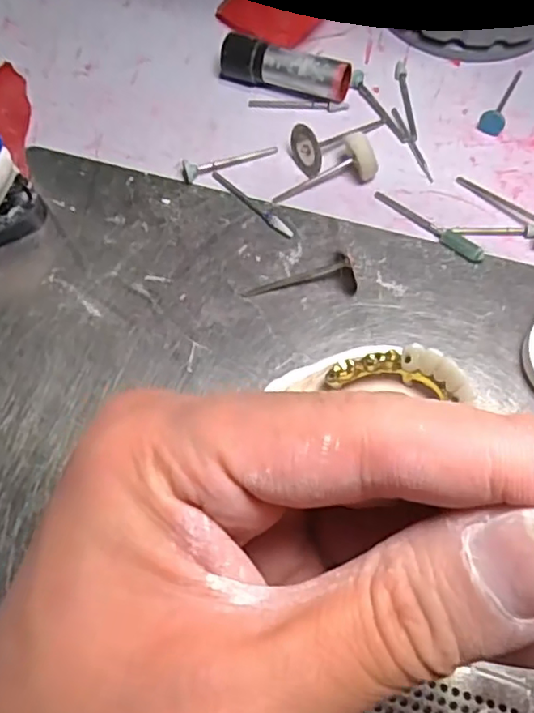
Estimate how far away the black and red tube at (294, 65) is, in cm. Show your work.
Endpoints: (220, 53), (349, 87)
Real size ≈ 6.1 cm
Size in pixels = √((349 − 220)² + (87 − 53)²) = 133 px
Focal length ≈ 590 px
Depth = focal length × real size / size in pixels = 590 × 6.1 / 133 = 27.1 cm
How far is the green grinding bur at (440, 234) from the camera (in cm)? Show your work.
Endpoints: (377, 191), (482, 261)
Real size ≈ 5.3 cm
Size in pixels = √((482 − 377)² + (261 − 191)²) = 126 px
Depth = focal length × real size / size in pixels = 590 × 5.3 / 126 = 24.8 cm
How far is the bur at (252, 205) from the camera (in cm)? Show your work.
Endpoints: (212, 175), (293, 236)
Real size ≈ 4.4 cm
Size in pixels = √((293 − 212)² + (236 − 175)²) = 101 px
Depth = focal length × real size / size in pixels = 590 × 4.4 / 101 = 25.7 cm
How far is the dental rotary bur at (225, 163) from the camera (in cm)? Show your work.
Endpoints: (181, 166), (277, 152)
Real size ≈ 4.3 cm
Size in pixels = √((277 − 181)² + (166 − 152)²) = 97 px
Depth = focal length × real size / size in pixels = 590 × 4.3 / 97 = 26.2 cm
